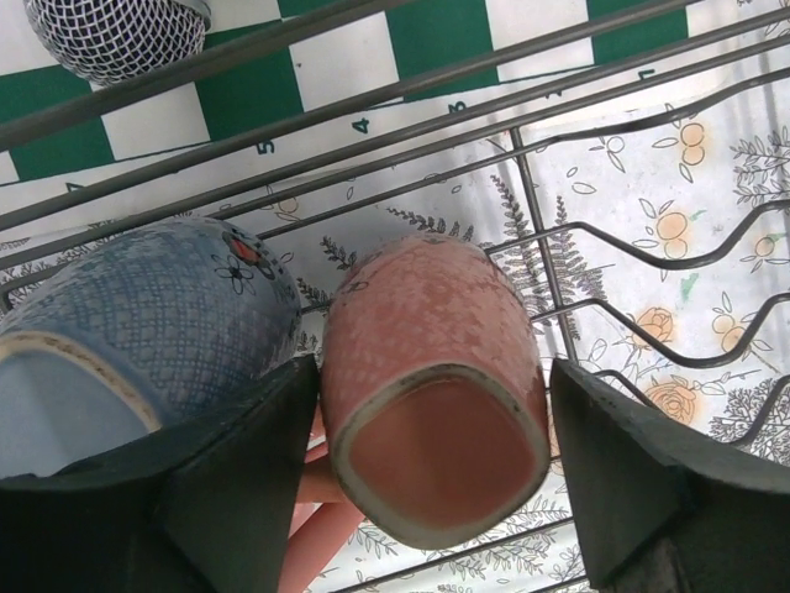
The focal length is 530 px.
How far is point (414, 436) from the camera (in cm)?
11.0
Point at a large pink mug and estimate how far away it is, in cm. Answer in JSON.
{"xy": [431, 371], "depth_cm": 10.6}
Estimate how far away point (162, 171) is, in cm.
20.0
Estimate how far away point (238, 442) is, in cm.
8.9
